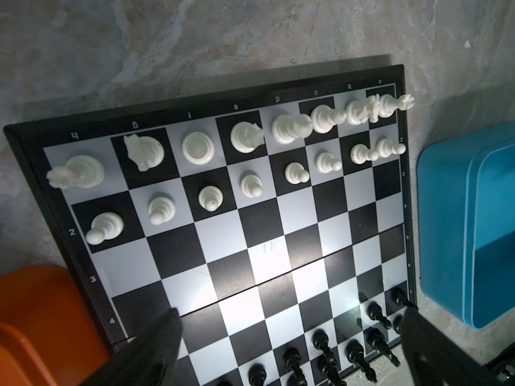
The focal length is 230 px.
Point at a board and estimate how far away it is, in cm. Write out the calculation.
Pixel: (269, 269)
Endpoints: (68, 268), (410, 216)
Span in the image = sqrt((410 - 68)^2 + (268 - 216)^2) = 346 px
Physical span: about 28.2 cm
Distance = focal length * physical span / span in the image = 230 * 28.2 / 346 = 18.7 cm
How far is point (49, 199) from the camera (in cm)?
13.6
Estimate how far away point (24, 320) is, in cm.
11.6
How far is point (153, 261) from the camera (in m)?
0.160
